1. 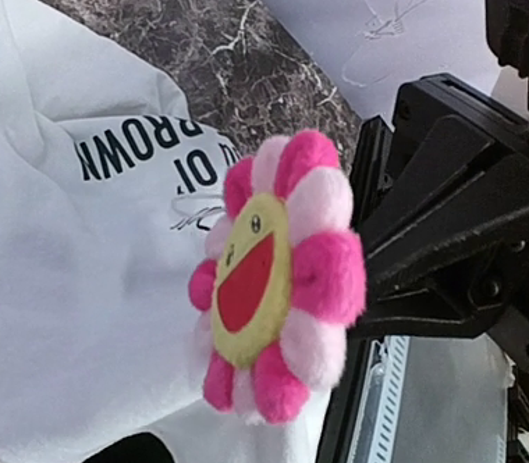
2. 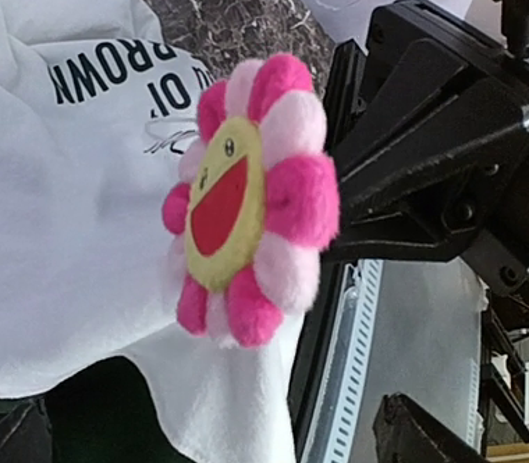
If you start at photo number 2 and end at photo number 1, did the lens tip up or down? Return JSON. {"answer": "up"}
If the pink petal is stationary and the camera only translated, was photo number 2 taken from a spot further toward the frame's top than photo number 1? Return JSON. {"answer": "no"}
